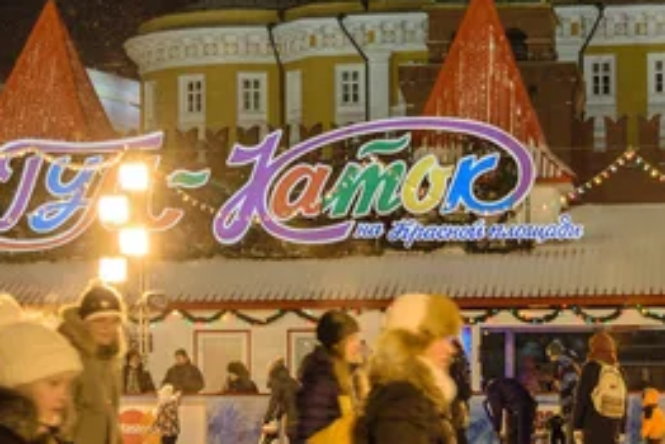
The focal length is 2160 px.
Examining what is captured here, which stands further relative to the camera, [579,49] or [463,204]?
[579,49]

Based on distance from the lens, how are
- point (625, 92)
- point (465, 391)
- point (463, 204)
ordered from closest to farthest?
point (465, 391) < point (463, 204) < point (625, 92)

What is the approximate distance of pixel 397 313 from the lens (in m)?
6.64

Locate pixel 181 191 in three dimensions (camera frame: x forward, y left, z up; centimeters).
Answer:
(3999, 279, 56)

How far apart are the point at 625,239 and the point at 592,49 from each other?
1891 cm

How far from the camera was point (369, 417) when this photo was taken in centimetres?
644

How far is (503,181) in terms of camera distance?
37.7 m

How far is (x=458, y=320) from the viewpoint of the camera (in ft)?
22.4

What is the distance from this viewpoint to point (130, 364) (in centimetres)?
2892

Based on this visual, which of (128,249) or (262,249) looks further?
(262,249)

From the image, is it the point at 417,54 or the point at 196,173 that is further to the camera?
the point at 417,54

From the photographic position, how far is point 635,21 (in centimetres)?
5481

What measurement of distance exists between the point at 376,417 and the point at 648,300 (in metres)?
28.1

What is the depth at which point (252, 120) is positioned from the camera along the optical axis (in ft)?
191

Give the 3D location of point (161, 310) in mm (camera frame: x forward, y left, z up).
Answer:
(29843, 2363, -1226)

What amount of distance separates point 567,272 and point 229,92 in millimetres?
24584

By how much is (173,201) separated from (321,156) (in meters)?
4.73

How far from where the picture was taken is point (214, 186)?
40.5m

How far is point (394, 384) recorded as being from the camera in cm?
646

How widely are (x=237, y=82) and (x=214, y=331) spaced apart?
22898 mm

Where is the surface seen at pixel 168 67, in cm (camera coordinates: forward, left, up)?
(5975, 451, 427)

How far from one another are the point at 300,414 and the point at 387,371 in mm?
2137

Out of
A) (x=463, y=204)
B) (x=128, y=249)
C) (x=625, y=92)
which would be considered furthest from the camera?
(x=625, y=92)
